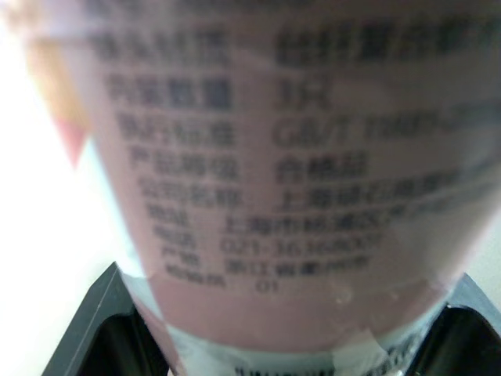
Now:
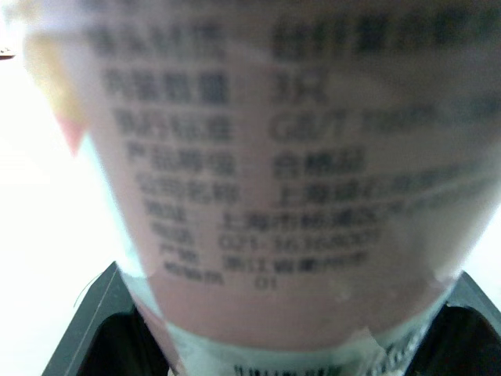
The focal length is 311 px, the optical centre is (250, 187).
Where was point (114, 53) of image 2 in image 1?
moved
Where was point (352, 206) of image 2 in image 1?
moved
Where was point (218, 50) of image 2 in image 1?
moved
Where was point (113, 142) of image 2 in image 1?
moved
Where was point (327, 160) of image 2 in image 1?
moved
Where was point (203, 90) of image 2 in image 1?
moved
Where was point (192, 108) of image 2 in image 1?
moved
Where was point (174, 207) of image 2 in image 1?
moved
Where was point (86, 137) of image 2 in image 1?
moved
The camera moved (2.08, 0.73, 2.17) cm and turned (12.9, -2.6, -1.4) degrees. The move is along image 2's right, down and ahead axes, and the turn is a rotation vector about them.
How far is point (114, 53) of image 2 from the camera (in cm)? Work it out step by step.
Same point in image 1: it moved, so can't triangulate
Estimated depth ≈ 4.1 cm
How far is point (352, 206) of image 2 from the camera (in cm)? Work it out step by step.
Same point in image 1: it moved, so can't triangulate
Estimated depth ≈ 4.6 cm
